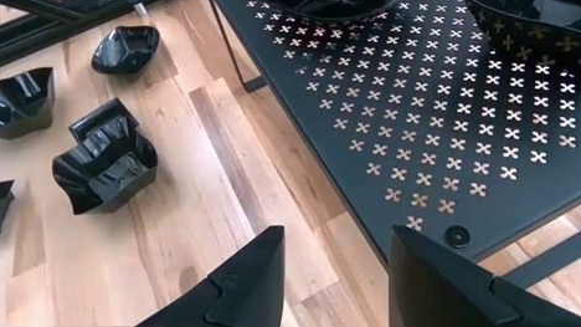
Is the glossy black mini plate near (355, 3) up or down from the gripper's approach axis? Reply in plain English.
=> In the end effector's frame, the vertical direction toward the glossy black mini plate near (355, 3) is up.
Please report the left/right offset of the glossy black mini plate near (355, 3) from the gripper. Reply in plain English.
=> The off-center distance of the glossy black mini plate near (355, 3) from the gripper centerline is 1.9 centimetres right.
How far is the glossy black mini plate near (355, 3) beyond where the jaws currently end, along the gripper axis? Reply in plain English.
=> In the pointing direction, the distance still to close between the jaws and the glossy black mini plate near (355, 3) is 15.4 centimetres.
